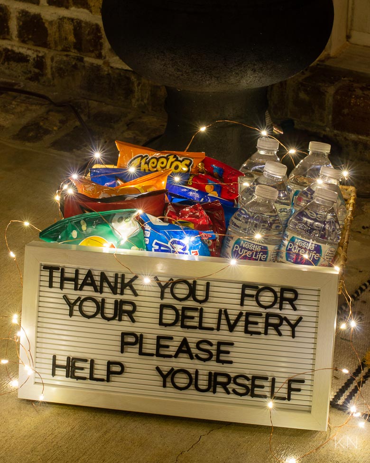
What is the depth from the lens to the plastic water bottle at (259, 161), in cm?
140.0
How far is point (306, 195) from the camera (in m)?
1.321
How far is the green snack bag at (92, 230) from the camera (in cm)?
124.5
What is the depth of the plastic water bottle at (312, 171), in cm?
140.6
